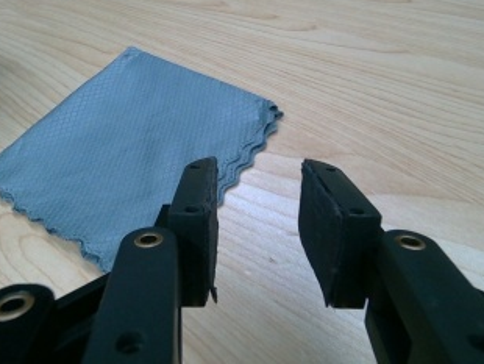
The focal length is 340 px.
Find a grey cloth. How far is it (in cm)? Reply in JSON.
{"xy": [86, 174], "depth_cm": 18.2}
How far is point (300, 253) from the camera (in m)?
0.145
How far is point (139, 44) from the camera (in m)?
0.257
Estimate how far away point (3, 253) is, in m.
0.162
